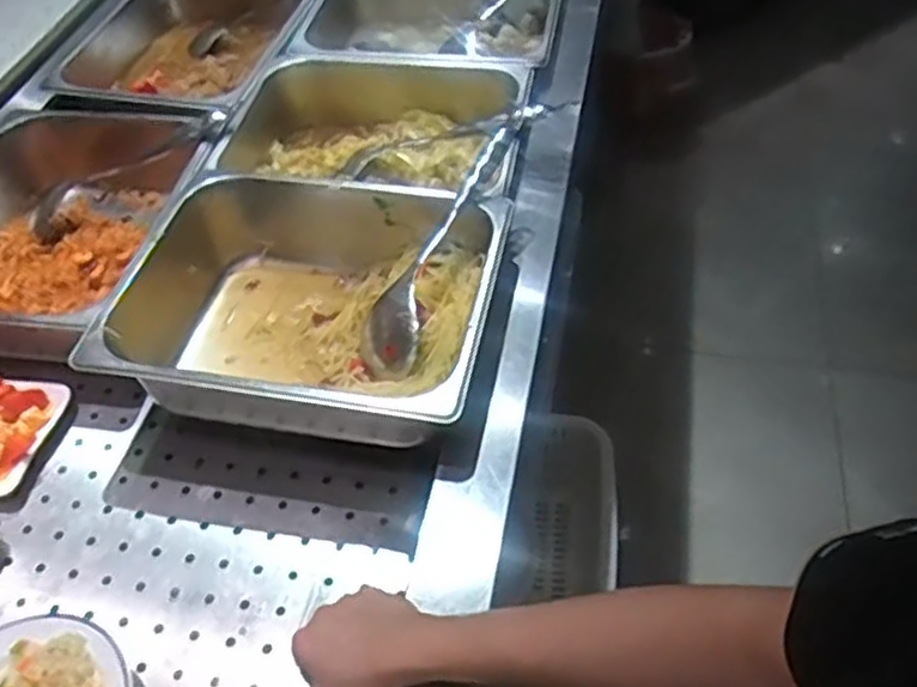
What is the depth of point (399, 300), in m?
0.739
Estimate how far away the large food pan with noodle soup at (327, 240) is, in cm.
74.8
